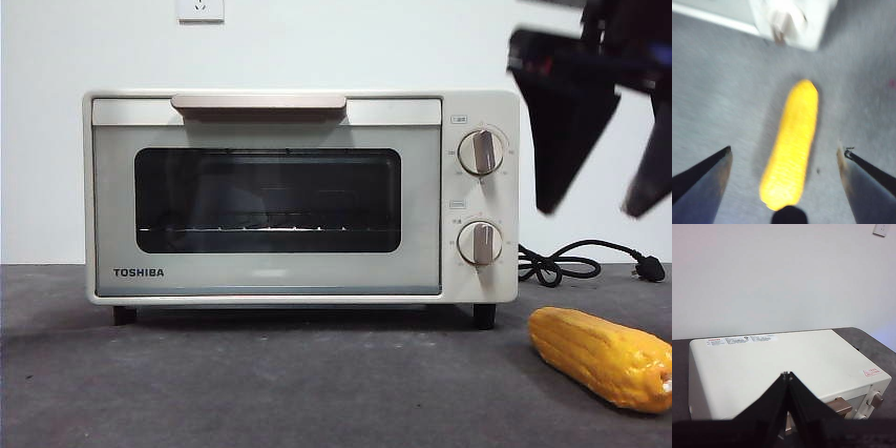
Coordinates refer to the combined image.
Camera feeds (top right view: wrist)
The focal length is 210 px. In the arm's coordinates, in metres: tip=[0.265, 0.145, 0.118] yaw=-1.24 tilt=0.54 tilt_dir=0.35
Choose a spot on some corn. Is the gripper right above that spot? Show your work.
Corn: pixel (791, 145)
Where the gripper would land: (786, 150)
Offset right in the picture ≈ 0.005 m
Offset up in the picture ≈ 0.006 m
Picture right, in the arm's axes = (cos(yaw), sin(yaw)) = (cos(-1.24), sin(-1.24)) = (0.325, -0.946)
Picture up, in the arm's axes = (-sin(yaw), cos(yaw)) = (0.946, 0.325)
Move = offset right × picture right + offset up × picture up = 0.005 × (0.325, -0.946) + 0.006 × (0.946, 0.325) = (0.007, -0.003) m
Goal = tip + move = (0.265, 0.145) + (0.007, -0.003) = (0.272, 0.142) m
Length of the move = √(0.007² + (-0.003)²) = 0.008 m
Lined up (within 0.02 m)? 0.008 < 0.02, so yes
